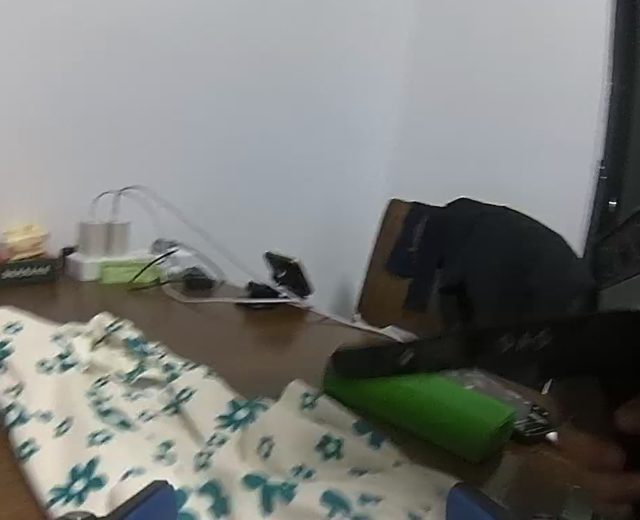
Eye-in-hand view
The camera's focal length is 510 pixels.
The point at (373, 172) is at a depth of 1.373 metres.
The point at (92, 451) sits 0.231 metres from the camera.
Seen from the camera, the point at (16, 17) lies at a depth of 0.601 metres.
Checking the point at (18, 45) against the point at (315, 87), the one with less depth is the point at (18, 45).
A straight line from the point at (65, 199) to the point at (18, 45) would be 0.267 metres long.
